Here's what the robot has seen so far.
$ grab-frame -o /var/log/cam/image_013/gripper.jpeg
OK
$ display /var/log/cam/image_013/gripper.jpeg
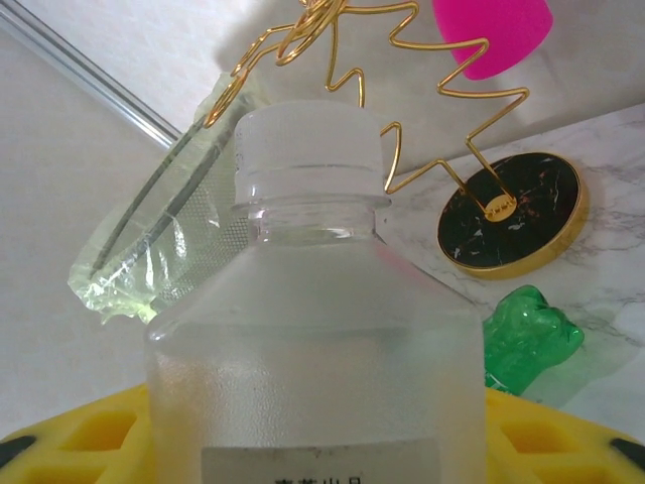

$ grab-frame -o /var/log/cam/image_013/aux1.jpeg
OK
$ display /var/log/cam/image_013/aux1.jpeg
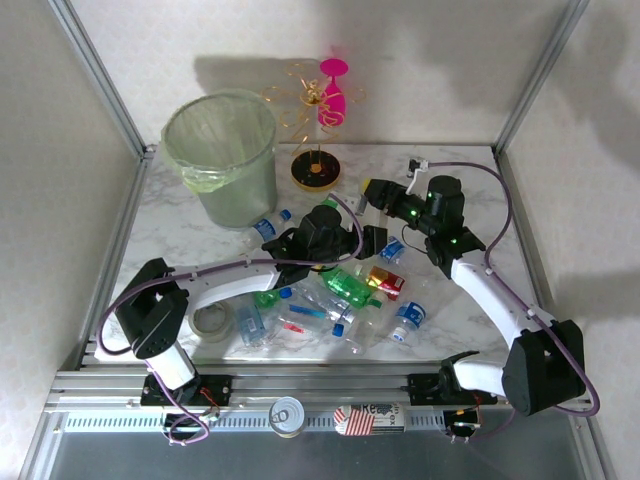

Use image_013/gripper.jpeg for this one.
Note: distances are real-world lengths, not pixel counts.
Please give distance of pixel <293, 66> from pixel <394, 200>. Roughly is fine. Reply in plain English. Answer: Measured in 3D, the distance from pixel <293, 66> to pixel <394, 200> is 0.24 meters.
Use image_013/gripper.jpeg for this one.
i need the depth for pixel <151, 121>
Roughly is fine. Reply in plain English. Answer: Pixel <151, 121> appears at a camera distance of 0.77 meters.
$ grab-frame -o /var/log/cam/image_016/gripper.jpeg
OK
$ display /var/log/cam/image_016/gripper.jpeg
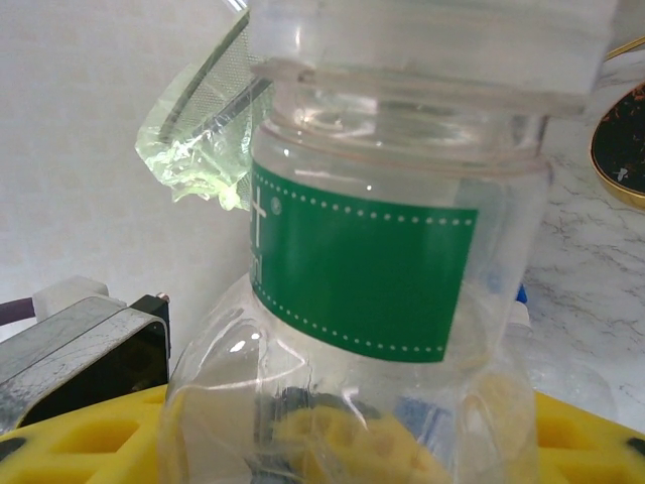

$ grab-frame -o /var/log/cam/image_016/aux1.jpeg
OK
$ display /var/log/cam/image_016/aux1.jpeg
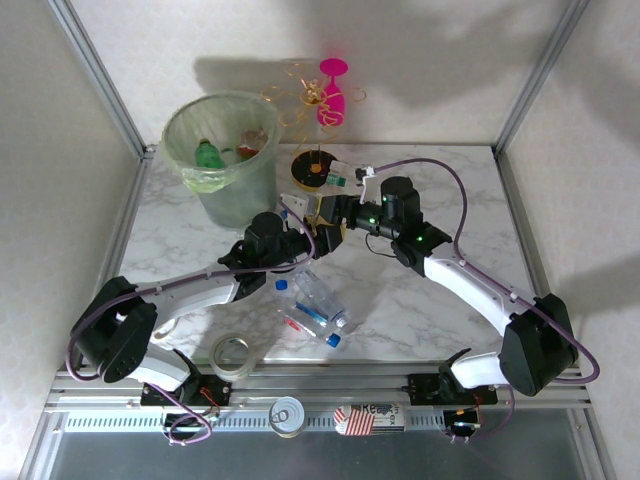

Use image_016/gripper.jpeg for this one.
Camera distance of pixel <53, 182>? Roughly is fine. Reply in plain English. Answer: The distance between the lens and pixel <53, 182> is 0.56 meters.
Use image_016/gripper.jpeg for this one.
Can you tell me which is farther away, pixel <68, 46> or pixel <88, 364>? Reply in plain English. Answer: Of pixel <68, 46> and pixel <88, 364>, the one farther from the camera is pixel <68, 46>.
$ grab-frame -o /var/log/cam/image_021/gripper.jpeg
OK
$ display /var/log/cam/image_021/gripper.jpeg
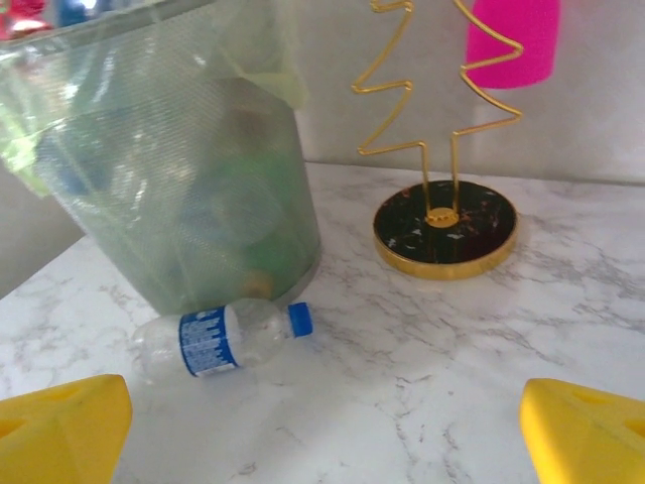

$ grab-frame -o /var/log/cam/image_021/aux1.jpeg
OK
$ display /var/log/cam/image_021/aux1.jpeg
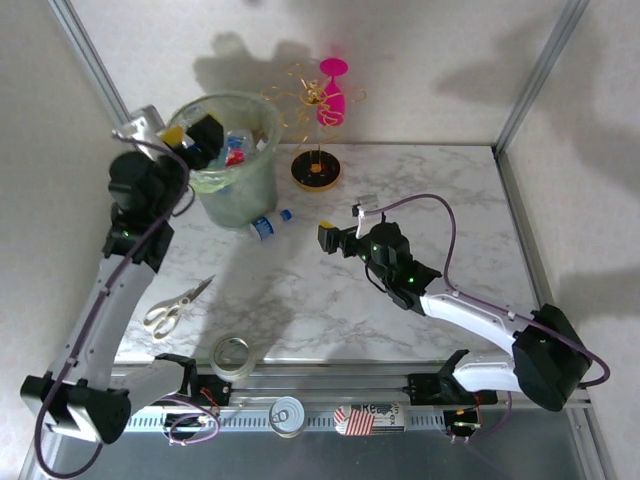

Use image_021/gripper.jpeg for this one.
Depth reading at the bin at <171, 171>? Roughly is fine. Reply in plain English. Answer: The range from the camera to the bin at <171, 171> is 0.28 meters.
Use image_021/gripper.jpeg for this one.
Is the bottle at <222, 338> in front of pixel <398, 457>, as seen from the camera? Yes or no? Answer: no
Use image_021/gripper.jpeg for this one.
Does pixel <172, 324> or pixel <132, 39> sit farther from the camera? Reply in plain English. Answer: Between pixel <172, 324> and pixel <132, 39>, the one lying at greater depth is pixel <172, 324>.
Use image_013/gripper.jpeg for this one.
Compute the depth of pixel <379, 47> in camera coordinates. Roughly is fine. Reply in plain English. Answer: The picture puts pixel <379, 47> at a depth of 0.46 meters.
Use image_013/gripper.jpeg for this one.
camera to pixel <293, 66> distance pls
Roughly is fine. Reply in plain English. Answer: Pixel <293, 66> sits 0.53 meters from the camera.
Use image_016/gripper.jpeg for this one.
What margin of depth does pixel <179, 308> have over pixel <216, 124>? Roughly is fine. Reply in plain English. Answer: The camera's distance to pixel <179, 308> is greater than its distance to pixel <216, 124> by 0.46 meters.
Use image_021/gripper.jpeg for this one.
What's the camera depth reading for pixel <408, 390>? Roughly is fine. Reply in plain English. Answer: The scene depth at pixel <408, 390> is 0.32 meters.
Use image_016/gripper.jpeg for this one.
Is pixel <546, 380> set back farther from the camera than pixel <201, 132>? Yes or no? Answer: yes
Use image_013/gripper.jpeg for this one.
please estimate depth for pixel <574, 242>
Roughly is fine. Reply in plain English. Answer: The distance between the lens and pixel <574, 242> is 0.36 meters.
